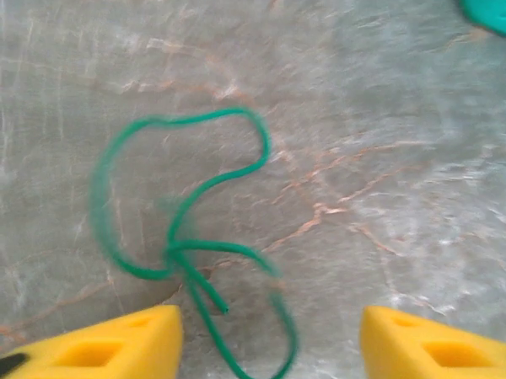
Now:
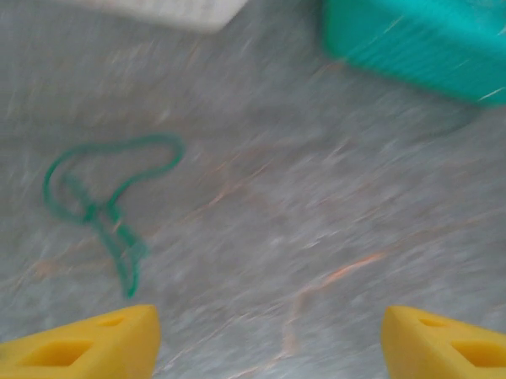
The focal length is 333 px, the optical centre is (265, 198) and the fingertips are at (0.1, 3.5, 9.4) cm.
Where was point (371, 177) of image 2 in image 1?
out of view
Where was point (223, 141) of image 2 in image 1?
[318, 134]
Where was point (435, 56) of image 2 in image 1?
out of view
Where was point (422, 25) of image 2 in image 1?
out of view
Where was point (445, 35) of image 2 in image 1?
out of view
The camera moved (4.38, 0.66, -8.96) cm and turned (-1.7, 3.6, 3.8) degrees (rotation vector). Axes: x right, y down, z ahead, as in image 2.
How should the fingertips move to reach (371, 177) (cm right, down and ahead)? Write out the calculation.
Same point in image 1: out of view, so can't triangulate
Estimated depth ≈ 27.7 cm
Right of the camera = (x − centre x) × depth / focal length = (371 − 265) × 27.7 / 333 = 8.8 cm
Down from the camera = (y − centre y) × depth / focal length = (177 − 198) × 27.7 / 333 = -1.7 cm
From the fingertips = (right, down, depth) − fingertips = (8.8, -1.7, 27.7) − (0.1, 3.5, 9.4) = (8.7, -5.2, 18.3) cm
Would the fingertips close on that exact spot? no
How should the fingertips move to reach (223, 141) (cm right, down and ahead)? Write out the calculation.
Same point in image 1: (318, 134)
Lens distortion: small
Corrected for the turn = (318, 134) rotated by (1.7, -3.6, -3.8) degrees = (292, 122)
Disparity in x = 292 − 223 = 69 px
Pixels from centre = 292 − 265 = 27 px
Depth = (focal length × move right − pixels from centre × move ahead) / disparity = (333 × 4.38 − 27 × (-8.96)) / 69 = (1458.54 − (-241.92)) / 69 = 1700.46 / 69 = 24.6 cm
Right of the camera = (x − centre x) × depth / focal length = (223 − 265) × 24.6 / 333 = -3.1 cm
Down from the camera = (y − centre y) × depth / focal length = (141 − 198) × 24.6 / 333 = -4.2 cm
From the fingertips = (right, down, depth) − fingertips = (-3.1, -4.2, 24.6) − (0.1, 3.5, 9.4) = (-3.2, -7.7, 15.2) cm
Would the fingertips close on that exact spot? no
